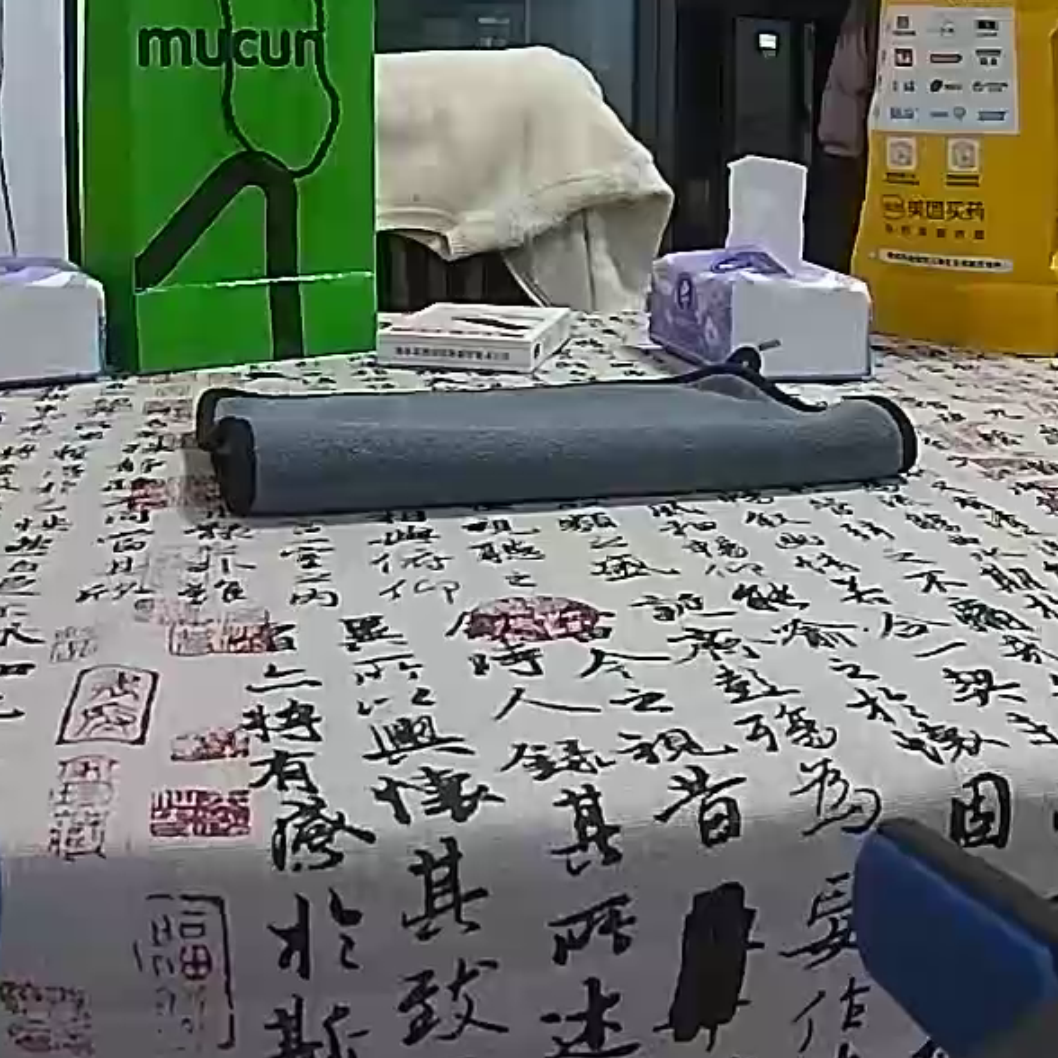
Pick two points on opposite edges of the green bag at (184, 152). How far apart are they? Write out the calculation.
Real size ≈ 18.3 cm
Edge pixels: (83, 152), (373, 152)
Size in pixels = 373 − 83 = 290 px
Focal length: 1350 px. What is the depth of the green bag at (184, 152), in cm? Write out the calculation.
Distance from the camera = focal length × real size ÷ size in pixels = 1350 × 18.3 ÷ 290 = 85.2 cm
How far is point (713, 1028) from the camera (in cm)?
29.6
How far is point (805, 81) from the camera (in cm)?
340.0
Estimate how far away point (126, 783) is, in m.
0.30
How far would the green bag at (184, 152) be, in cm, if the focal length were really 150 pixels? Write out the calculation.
Distance from the camera = focal length × real size ÷ size in pixels = 150 × 18.3 ÷ 290 = 9.5 cm
